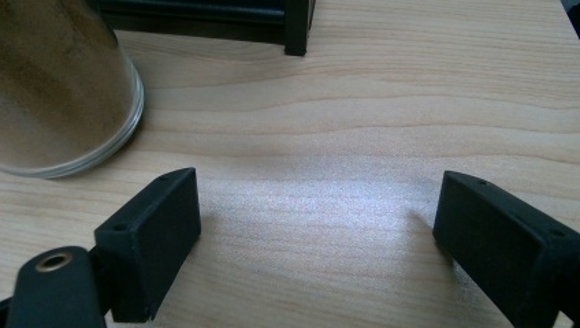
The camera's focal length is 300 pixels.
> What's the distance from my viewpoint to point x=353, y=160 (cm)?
about 9.0 cm
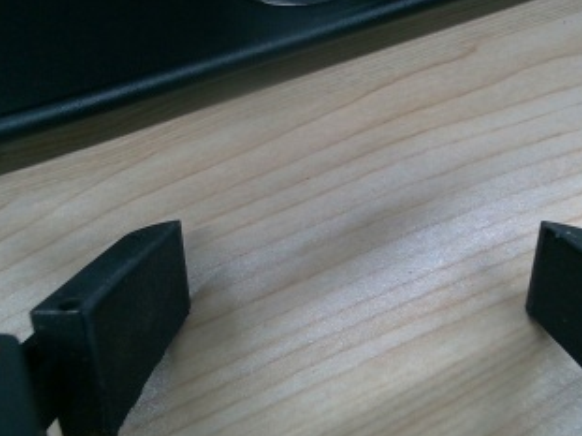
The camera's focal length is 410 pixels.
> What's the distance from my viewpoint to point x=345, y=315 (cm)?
about 10.5 cm
